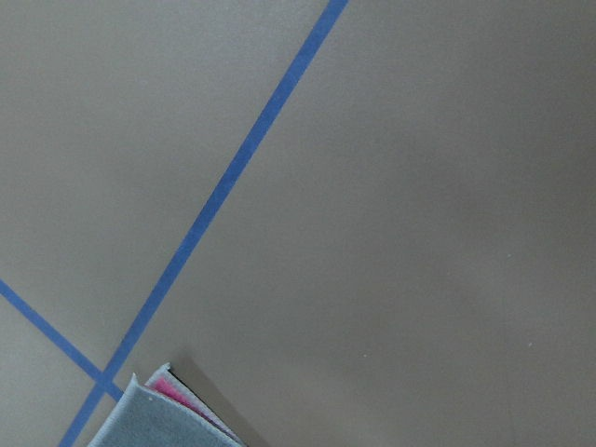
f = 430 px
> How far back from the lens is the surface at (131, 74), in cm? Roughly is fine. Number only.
30
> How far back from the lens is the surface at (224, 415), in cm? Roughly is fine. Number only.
30
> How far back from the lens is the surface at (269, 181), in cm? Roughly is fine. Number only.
28
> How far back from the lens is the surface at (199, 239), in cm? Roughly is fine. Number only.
29
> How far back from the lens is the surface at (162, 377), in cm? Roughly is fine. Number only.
31
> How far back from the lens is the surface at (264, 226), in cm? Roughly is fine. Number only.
28
